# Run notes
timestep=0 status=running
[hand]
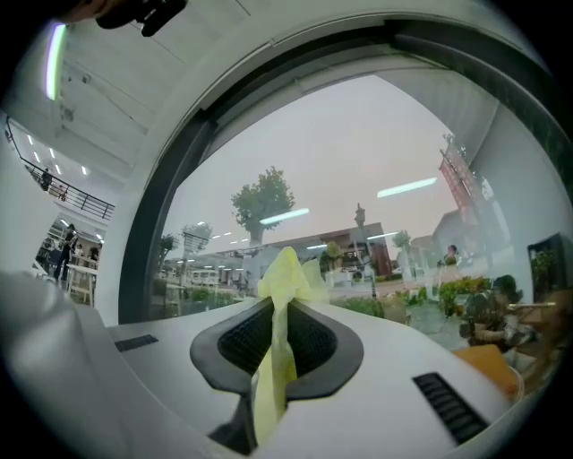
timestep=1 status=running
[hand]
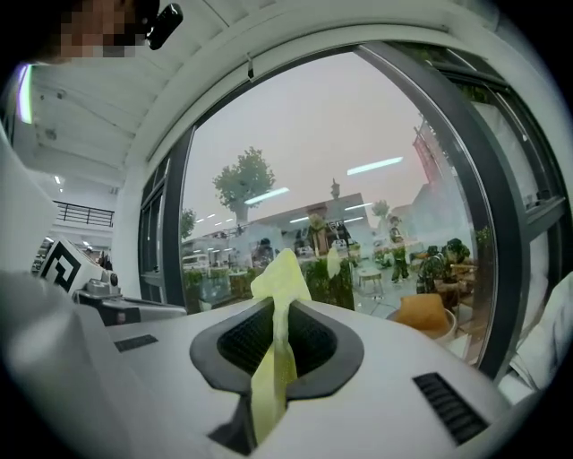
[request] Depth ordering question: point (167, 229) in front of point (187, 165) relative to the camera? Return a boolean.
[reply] true
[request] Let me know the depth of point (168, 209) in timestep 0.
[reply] Maybe 61.3 centimetres.
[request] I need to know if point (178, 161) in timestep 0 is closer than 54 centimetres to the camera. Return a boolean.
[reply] false
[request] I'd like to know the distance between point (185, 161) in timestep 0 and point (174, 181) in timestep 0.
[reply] It's about 18.1 centimetres.
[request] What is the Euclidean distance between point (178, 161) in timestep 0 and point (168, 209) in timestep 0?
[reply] Somewhere around 33.5 centimetres.
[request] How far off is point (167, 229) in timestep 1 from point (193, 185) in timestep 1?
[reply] Close to 38.5 centimetres.
